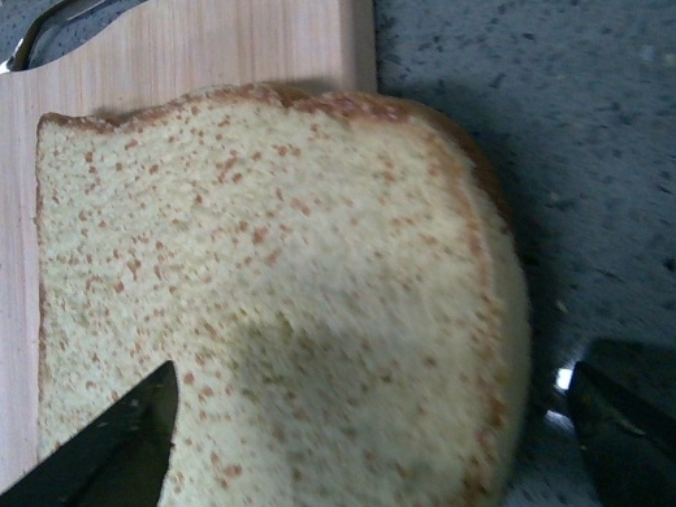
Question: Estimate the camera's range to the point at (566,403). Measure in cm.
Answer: 10.3 cm

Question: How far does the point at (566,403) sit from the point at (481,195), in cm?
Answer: 4.7 cm

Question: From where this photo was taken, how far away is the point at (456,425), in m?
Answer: 0.087 m

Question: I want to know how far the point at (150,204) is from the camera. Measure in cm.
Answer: 12.9 cm

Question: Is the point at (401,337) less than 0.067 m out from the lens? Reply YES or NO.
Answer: NO

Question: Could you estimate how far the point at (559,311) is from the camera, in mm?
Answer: 106 mm

